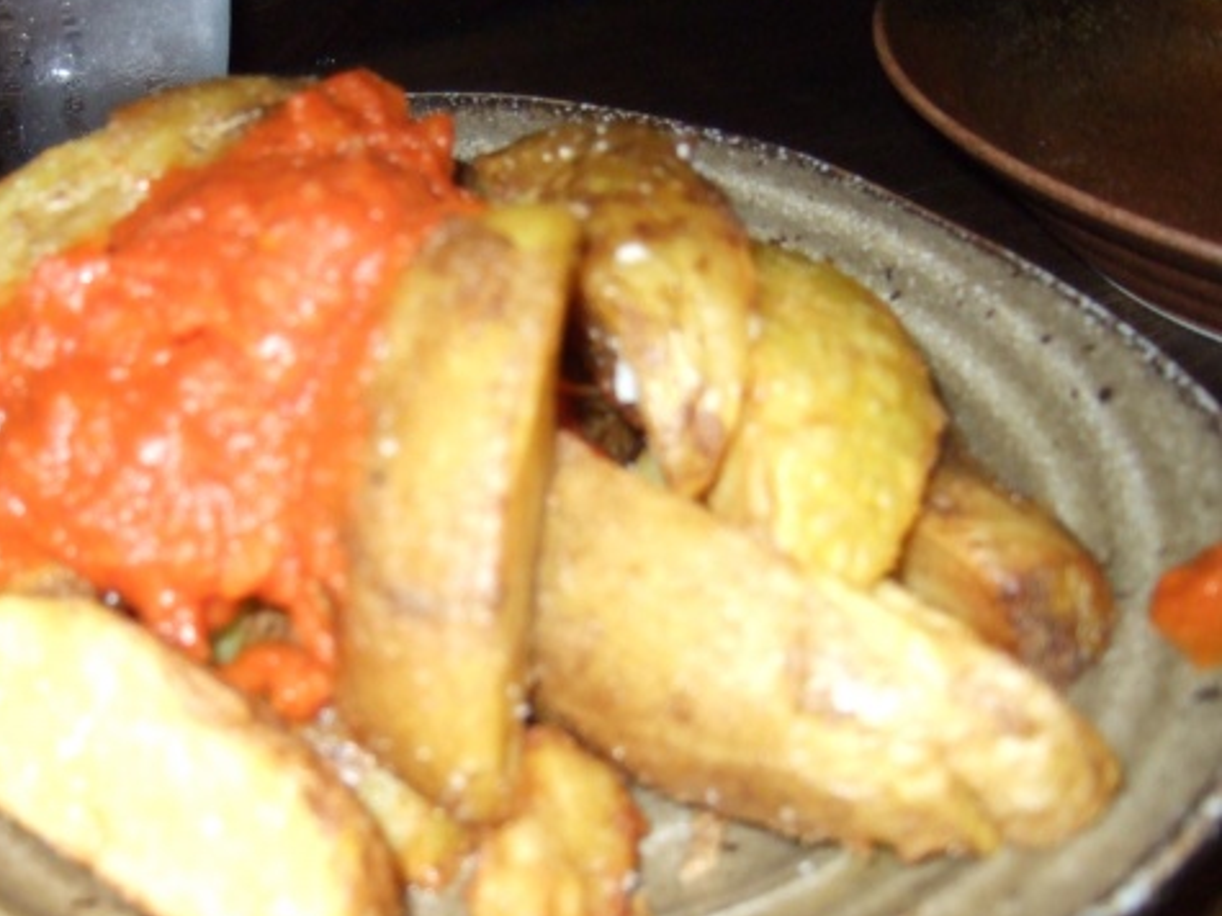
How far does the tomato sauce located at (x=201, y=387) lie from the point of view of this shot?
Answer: 10.7 inches
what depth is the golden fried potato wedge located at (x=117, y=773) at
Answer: 10.2 inches
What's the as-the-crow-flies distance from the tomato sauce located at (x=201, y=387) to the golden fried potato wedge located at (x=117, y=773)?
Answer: 1.8 inches
